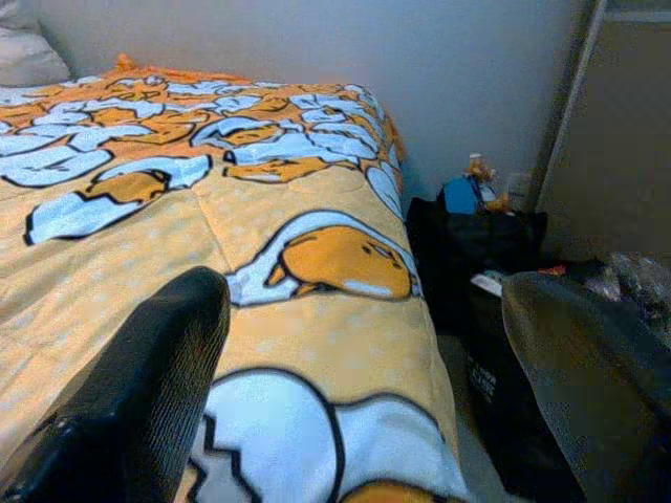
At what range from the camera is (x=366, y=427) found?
10.55 inches

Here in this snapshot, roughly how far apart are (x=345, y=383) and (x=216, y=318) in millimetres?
203

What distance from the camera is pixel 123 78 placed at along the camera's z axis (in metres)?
1.180

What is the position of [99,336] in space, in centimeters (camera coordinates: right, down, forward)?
(-16.3, 6.2, 29.7)

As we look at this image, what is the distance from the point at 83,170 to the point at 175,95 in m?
0.538

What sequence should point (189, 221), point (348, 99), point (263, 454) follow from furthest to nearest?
point (348, 99)
point (189, 221)
point (263, 454)

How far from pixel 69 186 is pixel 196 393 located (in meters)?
0.505

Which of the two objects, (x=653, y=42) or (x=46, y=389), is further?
(x=653, y=42)

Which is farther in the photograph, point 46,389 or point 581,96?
point 581,96

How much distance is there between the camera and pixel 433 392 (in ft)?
1.077

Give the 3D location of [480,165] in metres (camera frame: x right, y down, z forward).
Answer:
(0.413, -0.233, 1.203)

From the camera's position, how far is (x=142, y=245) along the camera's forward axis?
0.384 metres

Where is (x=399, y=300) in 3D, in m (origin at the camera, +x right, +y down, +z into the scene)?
(0.058, 0.046, 0.377)

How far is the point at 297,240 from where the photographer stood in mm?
403

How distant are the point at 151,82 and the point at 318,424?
1.141 m

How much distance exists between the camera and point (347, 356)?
0.971 feet

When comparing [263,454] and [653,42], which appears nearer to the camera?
[263,454]

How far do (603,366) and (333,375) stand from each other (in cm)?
22.7

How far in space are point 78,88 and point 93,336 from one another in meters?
1.028

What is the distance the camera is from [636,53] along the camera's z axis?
934 millimetres

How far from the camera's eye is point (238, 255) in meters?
0.383

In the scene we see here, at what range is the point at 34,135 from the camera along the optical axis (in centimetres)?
69.1

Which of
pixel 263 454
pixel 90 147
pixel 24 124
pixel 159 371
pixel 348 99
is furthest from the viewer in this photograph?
pixel 348 99
